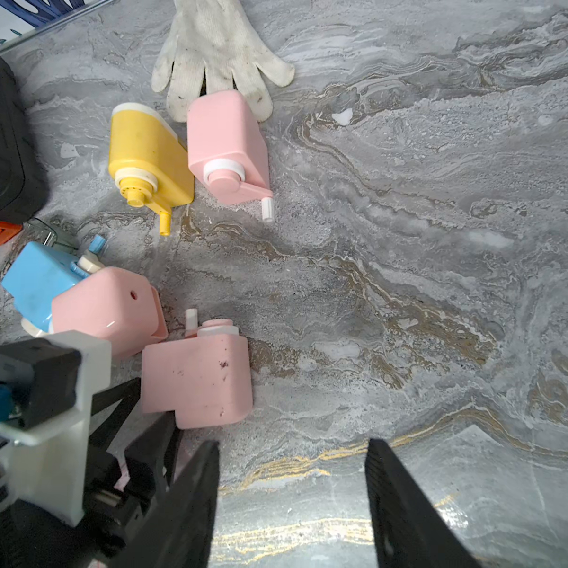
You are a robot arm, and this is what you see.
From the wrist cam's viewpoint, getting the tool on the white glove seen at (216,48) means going up.
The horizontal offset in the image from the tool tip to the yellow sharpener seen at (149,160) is 134 mm to the left.
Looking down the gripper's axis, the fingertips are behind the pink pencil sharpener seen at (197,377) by 137 mm.
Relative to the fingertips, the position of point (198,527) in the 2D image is lower.
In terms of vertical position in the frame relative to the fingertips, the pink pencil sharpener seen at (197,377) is further up.
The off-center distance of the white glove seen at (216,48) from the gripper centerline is 94 mm to the left.
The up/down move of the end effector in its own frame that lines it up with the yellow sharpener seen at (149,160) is 48 mm up.
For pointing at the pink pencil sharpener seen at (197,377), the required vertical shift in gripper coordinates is down.
